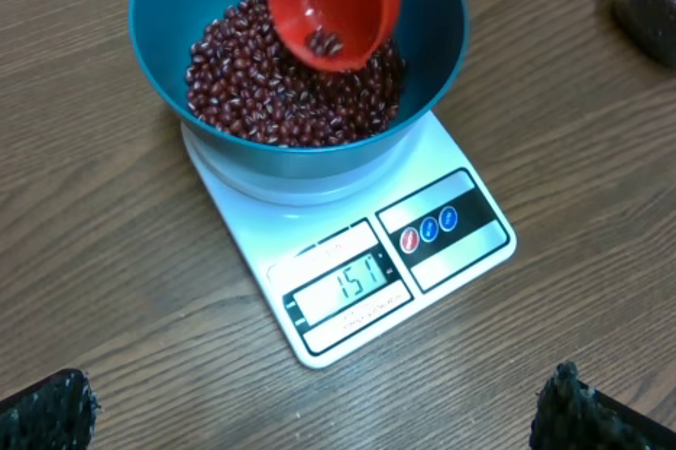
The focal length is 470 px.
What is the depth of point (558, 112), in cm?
34.1
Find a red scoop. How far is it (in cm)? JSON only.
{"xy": [342, 0], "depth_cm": 22.5}
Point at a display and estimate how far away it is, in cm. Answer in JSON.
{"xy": [358, 278], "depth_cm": 26.9}
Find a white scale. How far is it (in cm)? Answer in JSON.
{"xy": [365, 239], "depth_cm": 27.5}
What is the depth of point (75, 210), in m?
0.294
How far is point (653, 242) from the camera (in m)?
0.307
